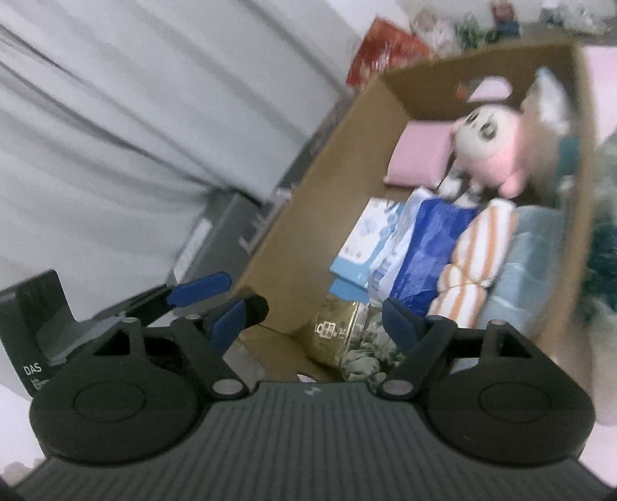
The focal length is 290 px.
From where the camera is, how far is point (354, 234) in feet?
1.213

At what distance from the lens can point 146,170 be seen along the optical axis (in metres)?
1.232

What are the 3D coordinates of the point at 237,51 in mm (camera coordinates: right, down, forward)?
(-358, -884, 1159)

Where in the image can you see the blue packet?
(428, 254)

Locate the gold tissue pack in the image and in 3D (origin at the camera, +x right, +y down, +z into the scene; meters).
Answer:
(334, 328), at (0.025, 0.103, 0.307)

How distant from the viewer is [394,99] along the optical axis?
380 millimetres

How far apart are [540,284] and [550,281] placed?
12 mm

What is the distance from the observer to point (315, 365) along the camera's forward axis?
294 millimetres

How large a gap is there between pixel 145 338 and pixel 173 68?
134.0cm

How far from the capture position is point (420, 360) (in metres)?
0.066

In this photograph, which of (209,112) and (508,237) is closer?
(508,237)

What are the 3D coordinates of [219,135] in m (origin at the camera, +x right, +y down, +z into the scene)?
(-0.420, -0.453, 1.215)

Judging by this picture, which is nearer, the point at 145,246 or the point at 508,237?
the point at 508,237

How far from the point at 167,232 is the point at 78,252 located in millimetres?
524

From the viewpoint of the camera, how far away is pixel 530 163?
0.668ft

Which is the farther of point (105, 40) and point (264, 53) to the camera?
point (264, 53)

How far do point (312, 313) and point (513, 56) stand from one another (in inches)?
15.54

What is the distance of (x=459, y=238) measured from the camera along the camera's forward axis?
0.763 ft

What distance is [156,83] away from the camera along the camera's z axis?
3.272ft

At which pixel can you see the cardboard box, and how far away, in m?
(304, 215), 0.336 m
